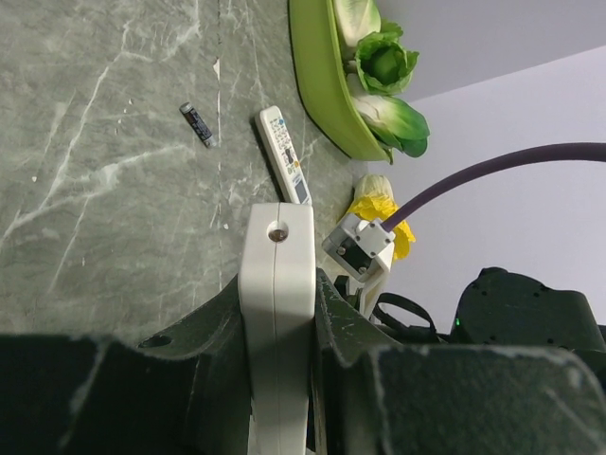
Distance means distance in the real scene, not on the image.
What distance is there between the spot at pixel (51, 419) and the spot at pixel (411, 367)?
3.3 cm.
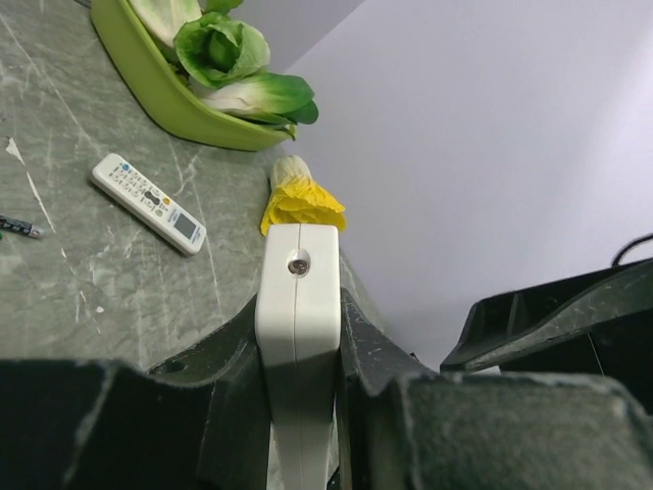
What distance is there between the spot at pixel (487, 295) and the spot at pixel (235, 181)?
53.5 cm.
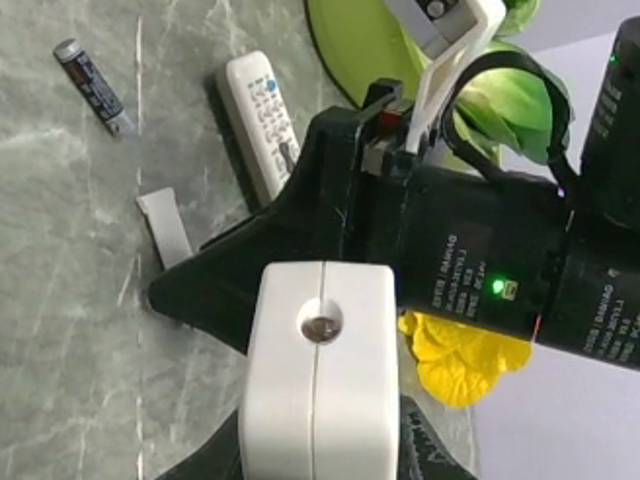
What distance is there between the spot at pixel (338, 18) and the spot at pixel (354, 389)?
50.4 cm.
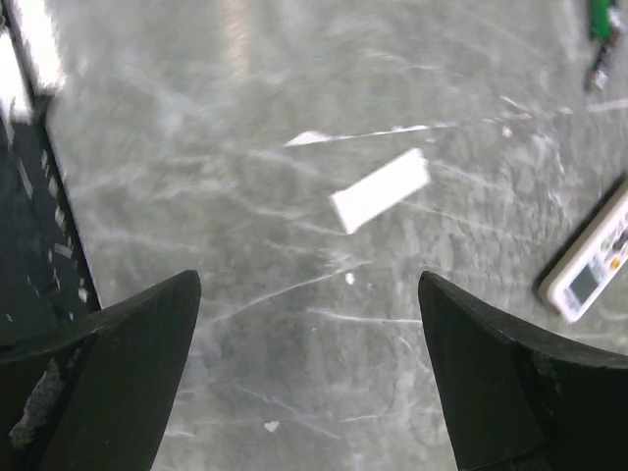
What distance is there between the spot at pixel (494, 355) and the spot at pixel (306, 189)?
14.4 cm.
